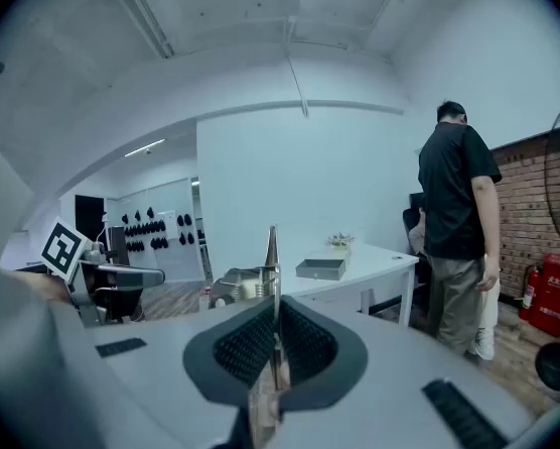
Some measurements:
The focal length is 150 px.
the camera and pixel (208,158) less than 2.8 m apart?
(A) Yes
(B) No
(A)
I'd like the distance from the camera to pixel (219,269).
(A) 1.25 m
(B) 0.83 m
(A)
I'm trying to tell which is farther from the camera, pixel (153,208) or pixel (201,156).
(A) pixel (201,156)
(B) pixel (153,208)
(B)
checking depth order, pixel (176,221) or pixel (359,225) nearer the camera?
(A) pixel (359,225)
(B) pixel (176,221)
(A)
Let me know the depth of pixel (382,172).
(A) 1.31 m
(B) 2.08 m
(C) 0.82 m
(A)
